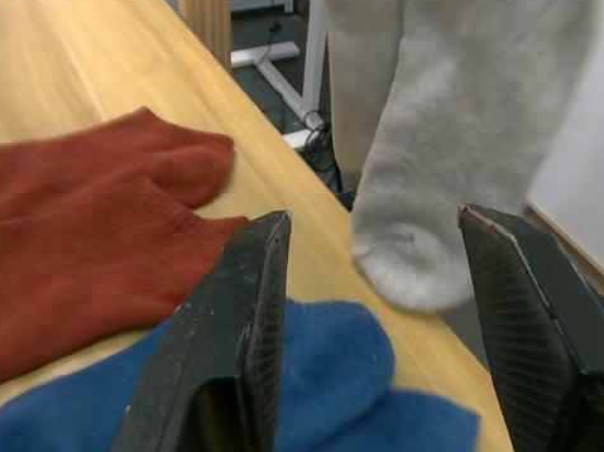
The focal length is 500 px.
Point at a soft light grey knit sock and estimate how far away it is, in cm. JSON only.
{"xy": [499, 22], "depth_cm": 18.2}
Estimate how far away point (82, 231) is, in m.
0.251
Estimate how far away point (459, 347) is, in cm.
23.2
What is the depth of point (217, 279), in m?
0.074
